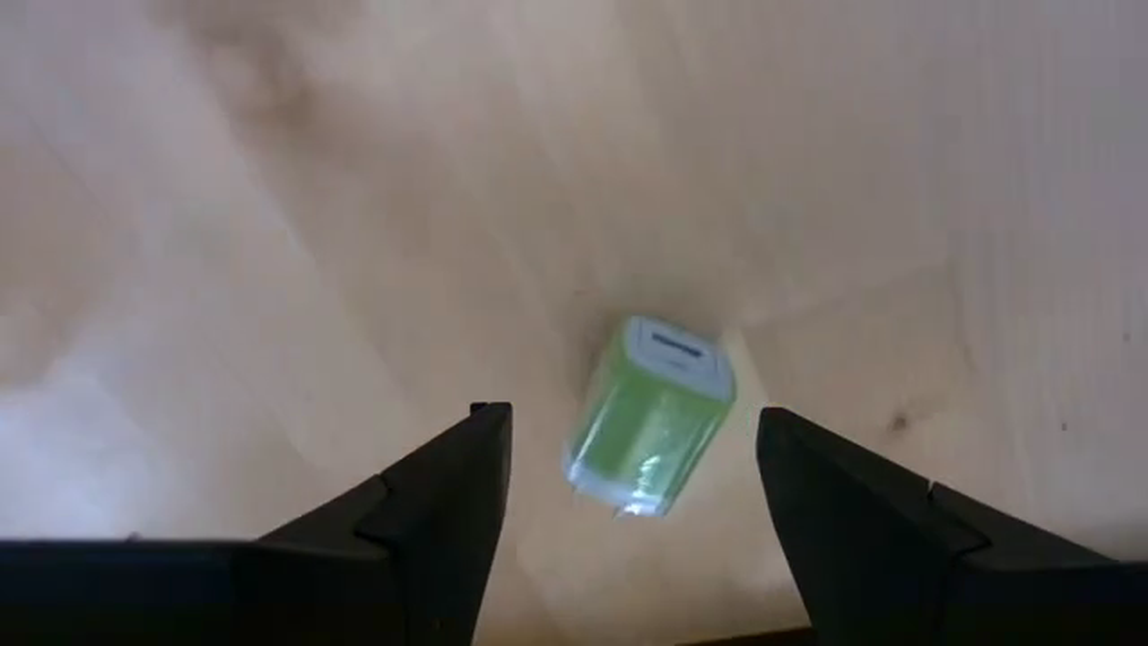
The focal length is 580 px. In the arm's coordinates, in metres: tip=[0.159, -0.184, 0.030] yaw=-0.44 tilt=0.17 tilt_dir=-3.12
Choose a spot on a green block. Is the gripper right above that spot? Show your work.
Green block: at (650, 417)
Going straight down, the gripper lands at: (638, 393)
Gap right in the image ≈ 0.003 m
Gap up in the image ≈ -0.005 m
Image right, in the arm's axes = (cos(yaw), sin(yaw)) = (cos(-0.44), sin(-0.44)) = (0.905, -0.426)
Image up, in the arm's axes = (-sin(yaw), cos(yaw)) = (0.426, 0.905)
Move = gap right × image right + gap up × image up = 0.003 × (0.905, -0.426) + (-0.005) × (0.426, 0.905) = (0.001, -0.006) m
Goal = tip + move = (0.159, -0.184) + (0.001, -0.006) = (0.160, -0.190) m
Distance to move = √(0.001² + (-0.006)²) = 0.006 m
Lined up (within 0.02 m)? 0.006 < 0.02, so yes
